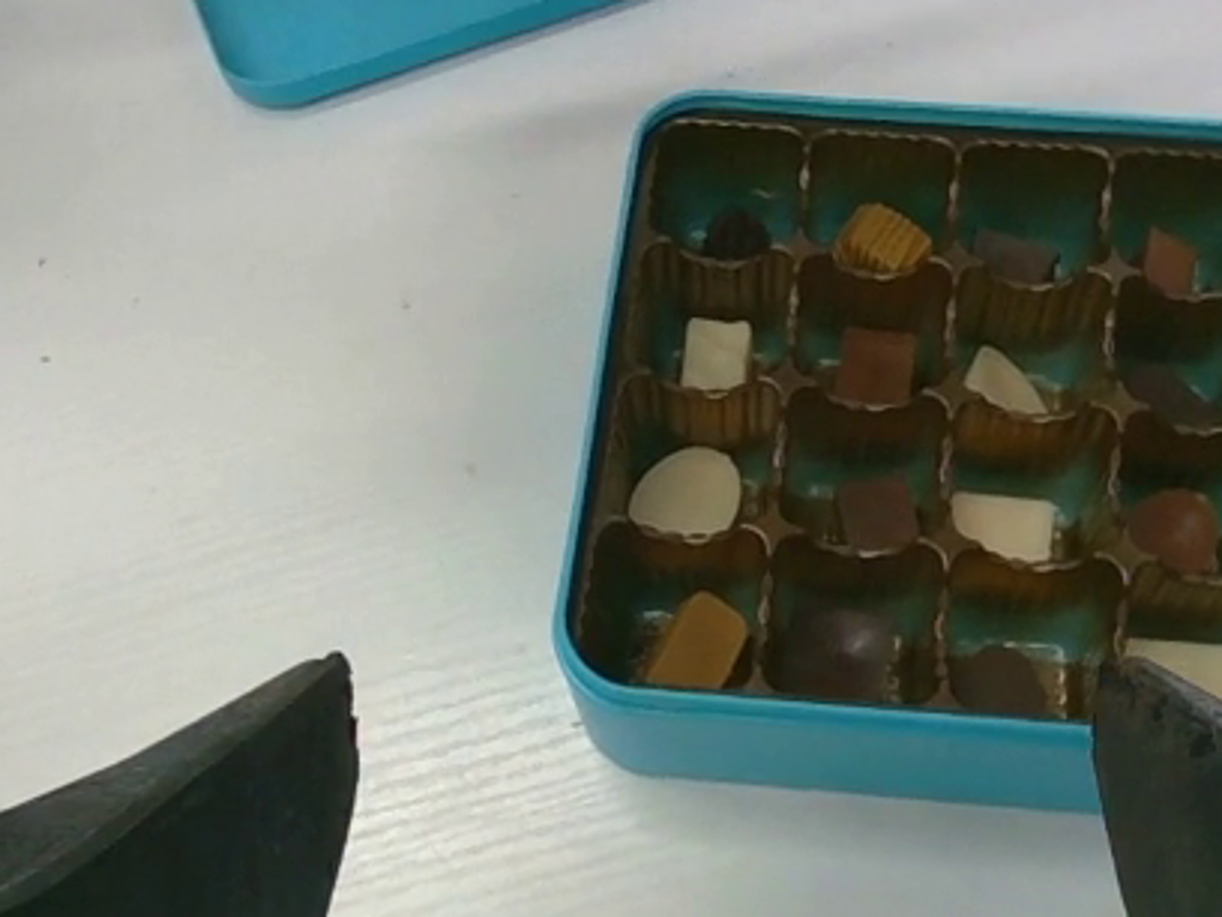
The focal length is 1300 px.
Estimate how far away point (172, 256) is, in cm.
41.7
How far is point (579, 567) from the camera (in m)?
0.304
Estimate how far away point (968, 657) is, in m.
0.332
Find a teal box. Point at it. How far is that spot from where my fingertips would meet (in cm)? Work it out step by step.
Where the fingertips would meet: pixel (719, 684), depth ≈ 15.0 cm
Teal box: pixel (1097, 430), depth ≈ 33.6 cm
Ahead = object depth - fingertip depth = 33.6 - 15.0 = 18.6 cm
Right of the fingertips ≈ 9.6 cm
Down from the fingertips ≈ -4.5 cm
Distance = √(ahead² + right² + down²) = √(18.6² + 9.6² + (-4.5)²) = 21.4 cm
